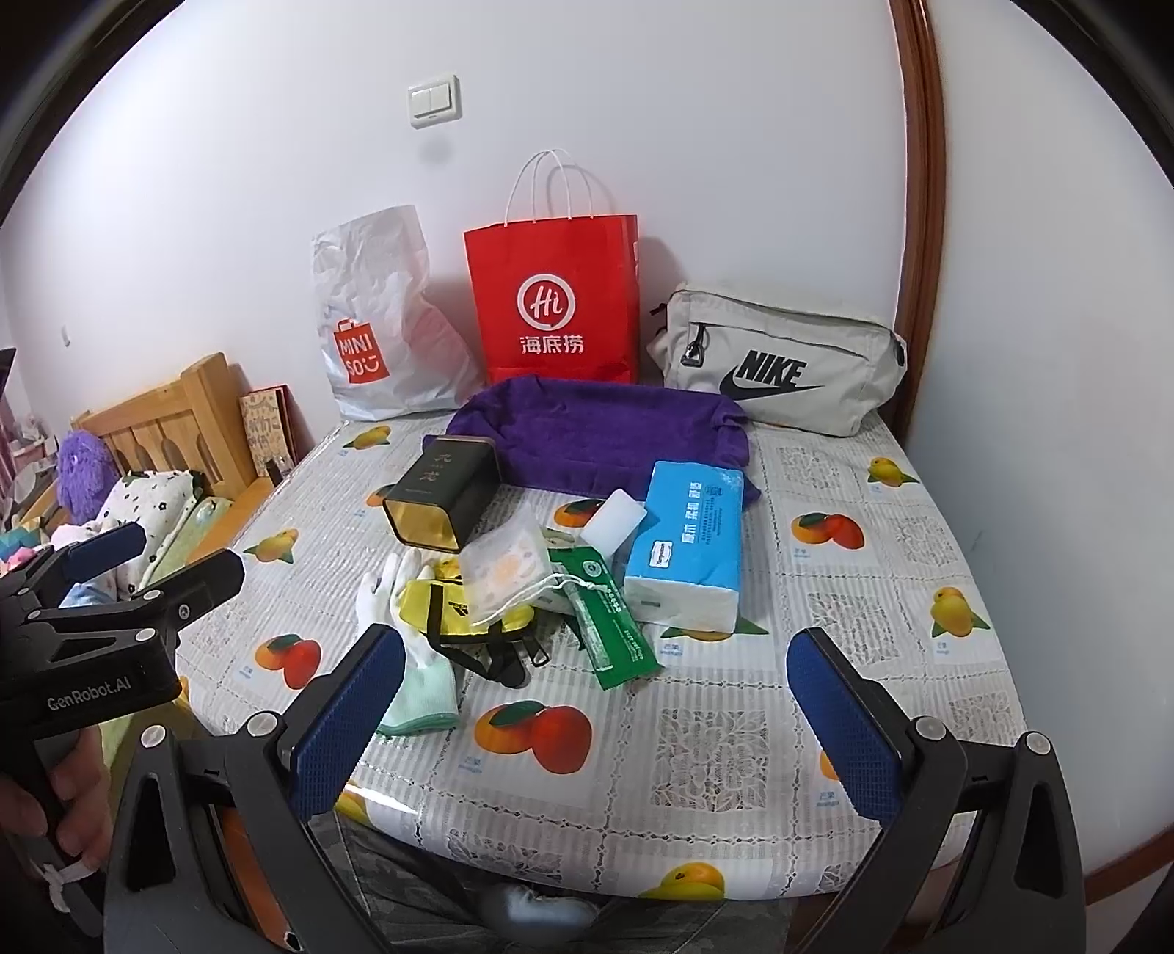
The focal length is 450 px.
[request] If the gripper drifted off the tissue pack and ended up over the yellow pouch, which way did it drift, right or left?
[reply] left
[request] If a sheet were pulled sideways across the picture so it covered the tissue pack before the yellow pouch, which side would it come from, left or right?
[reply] right
